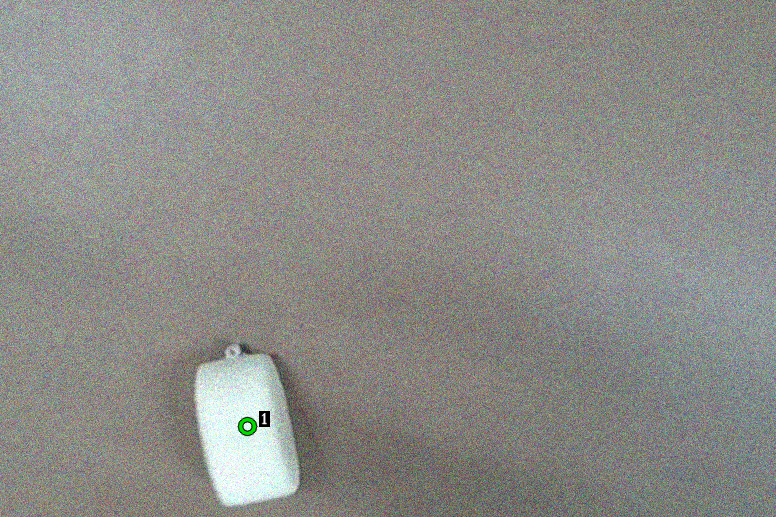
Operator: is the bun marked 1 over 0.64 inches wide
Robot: Yes
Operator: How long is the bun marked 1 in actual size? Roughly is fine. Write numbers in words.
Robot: Three inches
